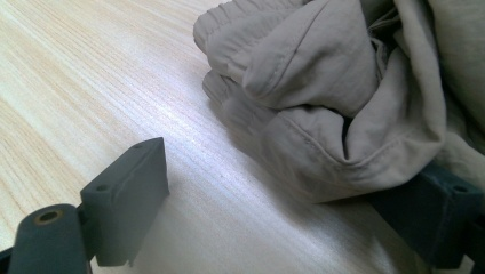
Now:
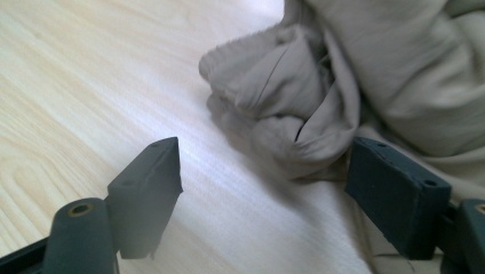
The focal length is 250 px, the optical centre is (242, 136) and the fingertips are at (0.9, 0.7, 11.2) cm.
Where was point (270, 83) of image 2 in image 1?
[300, 54]
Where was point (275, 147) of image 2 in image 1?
[303, 159]
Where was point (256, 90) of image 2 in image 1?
[277, 65]
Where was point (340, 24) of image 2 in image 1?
out of view
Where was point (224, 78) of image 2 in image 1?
[228, 46]
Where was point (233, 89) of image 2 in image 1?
[241, 63]
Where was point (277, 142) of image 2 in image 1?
[308, 151]
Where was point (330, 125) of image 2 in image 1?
[392, 128]
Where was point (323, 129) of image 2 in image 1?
[384, 136]
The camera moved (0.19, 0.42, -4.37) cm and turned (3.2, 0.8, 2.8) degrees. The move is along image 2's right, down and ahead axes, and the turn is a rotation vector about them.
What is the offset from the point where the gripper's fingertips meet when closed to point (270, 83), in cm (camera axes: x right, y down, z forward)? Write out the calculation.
Match in image 1: (300, 54)
Lens distortion: small
Corrected for the turn = (300, 54) rotated by (-3.2, -0.8, -2.8) degrees = (292, 67)
Parallax in x = 292 - 270 = 22 px
Pixels from centre = 292 - 242 = 50 px
Depth = (focal length × move right - pixels from centre × move ahead) / parallax = (250 × 0.19 - 50 × (-4.37)) / 22 = (47.5 - (-218.5)) / 22 = 266 / 22 = 12.1 cm
Right of the camera = (x - centre x) × depth / focal length = (270 - 242) × 12.1 / 250 = 1.4 cm
Down from the camera = (y - centre y) × depth / focal length = (83 - 136) × 12.1 / 250 = -2.6 cm
From the fingertips = (right, down, depth) - fingertips = (1.4, -2.6, 12.1) - (0.9, 0.7, 11.2) = (0.5, -3.3, 0.9) cm
Would closing now pinch that exact spot? no
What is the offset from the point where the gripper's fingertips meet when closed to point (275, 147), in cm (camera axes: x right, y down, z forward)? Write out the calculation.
Match in image 1: (303, 159)
Lens distortion: small
Corrected for the turn = (303, 159) rotated by (-3.2, -0.8, -2.8) degrees = (301, 170)
Parallax in x = 301 - 275 = 26 px
Pixels from centre = 301 - 242 = 59 px
Depth = (focal length × move right - pixels from centre × move ahead) / parallax = (250 × 0.19 - 59 × (-4.37)) / 26 = (47.5 - (-257.83)) / 26 = 305.33 / 26 = 11.7 cm
Right of the camera = (x - centre x) × depth / focal length = (275 - 242) × 11.7 / 250 = 1.5 cm
Down from the camera = (y - centre y) × depth / focal length = (147 - 136) × 11.7 / 250 = 0.5 cm
From the fingertips = (right, down, depth) - fingertips = (1.5, 0.5, 11.7) - (0.9, 0.7, 11.2) = (0.6, -0.2, 0.5) cm
Would closing now pinch that exact spot? maybe
